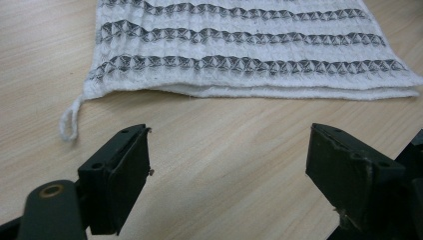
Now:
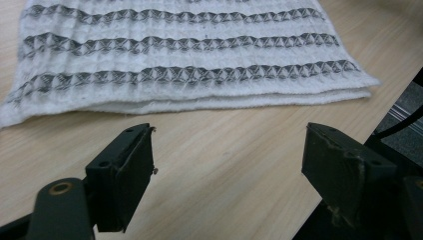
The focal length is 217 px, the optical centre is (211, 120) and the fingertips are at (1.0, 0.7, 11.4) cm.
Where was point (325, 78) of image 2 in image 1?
[372, 76]
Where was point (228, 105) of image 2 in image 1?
[281, 95]
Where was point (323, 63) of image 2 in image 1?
[371, 62]
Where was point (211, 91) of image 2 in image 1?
[265, 81]
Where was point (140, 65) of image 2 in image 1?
[199, 53]
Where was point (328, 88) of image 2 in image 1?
[376, 85]
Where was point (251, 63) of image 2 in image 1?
[302, 58]
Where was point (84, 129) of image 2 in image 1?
[152, 107]
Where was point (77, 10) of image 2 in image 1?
[143, 1]
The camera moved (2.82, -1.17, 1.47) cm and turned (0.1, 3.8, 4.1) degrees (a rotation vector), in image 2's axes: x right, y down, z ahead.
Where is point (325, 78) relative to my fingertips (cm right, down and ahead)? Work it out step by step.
Match in image 1: (372, 76)
Lens distortion: small, but the shift is too small to rely on once the turn is undone
Depth by eye ≈ 17.2 cm
Right of the camera = (x - centre x) · depth / focal length = (325 - 211) · 17.2 / 217 = 9.0 cm
Down from the camera = (y - centre y) · depth / focal length = (78 - 120) · 17.2 / 217 = -3.3 cm
Offset = (right, down, depth) - fingertips = (9.0, -3.3, 17.2) - (1.0, 0.7, 11.4) = (8.0, -4.0, 5.8) cm
Between the fingers? no
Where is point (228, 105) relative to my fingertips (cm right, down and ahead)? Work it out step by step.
Match in image 1: (281, 95)
Lens distortion: small
Corrected for the turn = (281, 95) rotated by (-0.1, -3.8, -4.1) degrees = (264, 92)
Shift in x = 264 - 228 = 36 px
Pixels from centre = 264 - 211 = 53 px
Depth = (focal length · move right - pixels from centre · move ahead) / shift = (217 · 2.82 - 53 · 1.47) / 36 = (611.94 - 77.91) / 36 = 534.03 / 36 = 14.8 cm
Right of the camera = (x - centre x) · depth / focal length = (228 - 211) · 14.8 / 217 = 1.2 cm
Down from the camera = (y - centre y) · depth / focal length = (105 - 120) · 14.8 / 217 = -1.0 cm
Offset = (right, down, depth) - fingertips = (1.2, -1.0, 14.8) - (1.0, 0.7, 11.4) = (0.2, -1.7, 3.4) cm
Between the fingers? no
